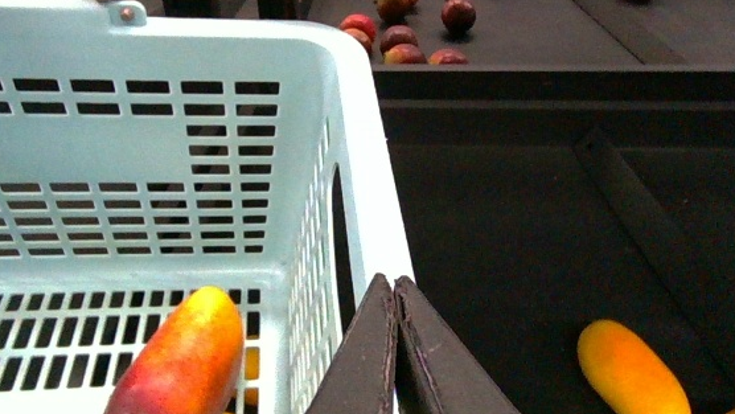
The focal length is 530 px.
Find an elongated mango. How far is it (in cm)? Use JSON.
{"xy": [621, 368], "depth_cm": 46.4}
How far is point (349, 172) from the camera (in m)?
0.213
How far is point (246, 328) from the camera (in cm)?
35.9
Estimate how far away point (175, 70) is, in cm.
27.6
